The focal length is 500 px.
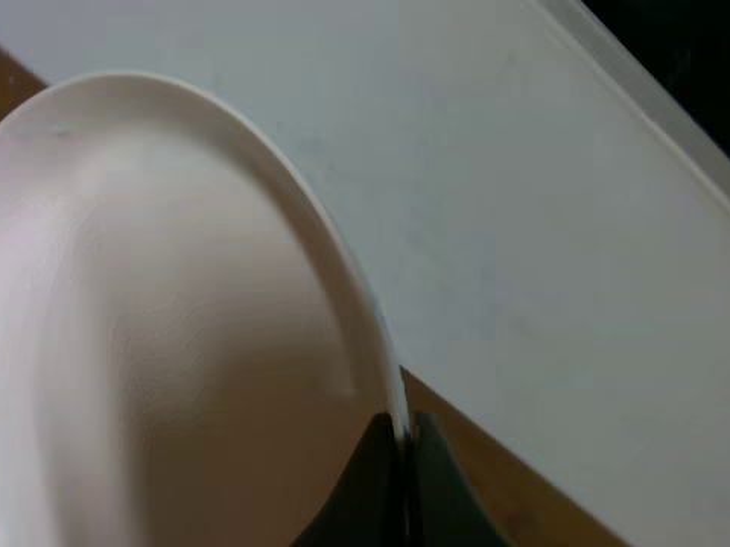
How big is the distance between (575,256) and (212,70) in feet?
1.189

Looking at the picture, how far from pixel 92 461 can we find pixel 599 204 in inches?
15.67

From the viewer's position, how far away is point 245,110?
0.448 m

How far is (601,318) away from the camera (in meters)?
0.459

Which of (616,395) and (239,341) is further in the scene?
(616,395)

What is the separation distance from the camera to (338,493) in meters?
0.064

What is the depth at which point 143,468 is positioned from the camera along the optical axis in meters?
0.146

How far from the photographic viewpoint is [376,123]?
1.383 feet

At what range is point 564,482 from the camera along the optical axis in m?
0.581

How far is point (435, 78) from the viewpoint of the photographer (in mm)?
392

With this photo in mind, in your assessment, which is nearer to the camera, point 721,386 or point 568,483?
point 721,386

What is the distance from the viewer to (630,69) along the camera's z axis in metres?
0.359

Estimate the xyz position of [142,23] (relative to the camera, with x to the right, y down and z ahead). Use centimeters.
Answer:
(-19.2, -21.6, 43.4)

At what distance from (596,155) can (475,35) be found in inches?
5.40

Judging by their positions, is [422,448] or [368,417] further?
[368,417]

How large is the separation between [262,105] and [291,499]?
384mm

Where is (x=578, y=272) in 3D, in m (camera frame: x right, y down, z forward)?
(0.197, -0.001, 0.442)
